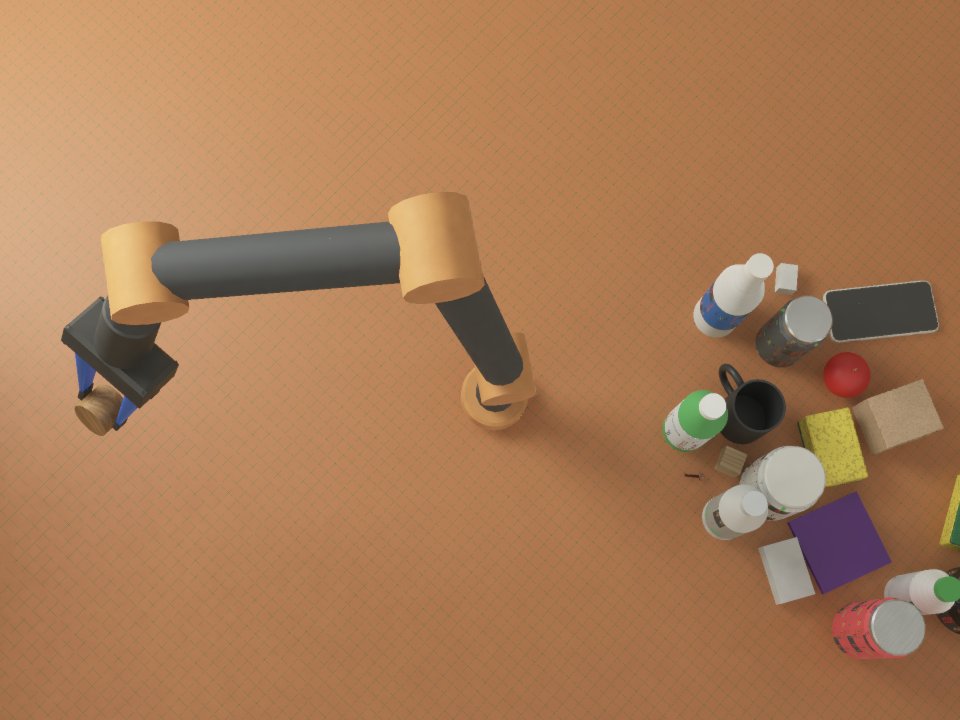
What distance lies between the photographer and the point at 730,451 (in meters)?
1.734

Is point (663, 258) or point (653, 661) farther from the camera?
point (663, 258)

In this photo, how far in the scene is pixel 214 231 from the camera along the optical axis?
178.9cm

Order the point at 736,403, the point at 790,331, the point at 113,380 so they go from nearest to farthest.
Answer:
the point at 113,380
the point at 790,331
the point at 736,403

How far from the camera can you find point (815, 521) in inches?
68.52

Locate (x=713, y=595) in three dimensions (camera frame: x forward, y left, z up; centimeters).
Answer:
(172.0, -29.8, -30.1)

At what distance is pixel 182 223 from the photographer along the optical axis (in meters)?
1.789

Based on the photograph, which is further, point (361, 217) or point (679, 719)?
point (361, 217)

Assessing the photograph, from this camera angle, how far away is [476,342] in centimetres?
131.4

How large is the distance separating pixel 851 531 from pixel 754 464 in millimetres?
164

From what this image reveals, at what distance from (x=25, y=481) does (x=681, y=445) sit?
834mm

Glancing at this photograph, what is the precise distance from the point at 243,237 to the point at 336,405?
2.133 ft

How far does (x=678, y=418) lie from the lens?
166.6 cm

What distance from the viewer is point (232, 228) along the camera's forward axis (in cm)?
179.2

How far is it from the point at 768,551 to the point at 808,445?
0.491ft

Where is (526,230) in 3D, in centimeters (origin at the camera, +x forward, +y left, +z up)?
(181.5, -6.3, 17.5)

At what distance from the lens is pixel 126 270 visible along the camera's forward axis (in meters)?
1.125
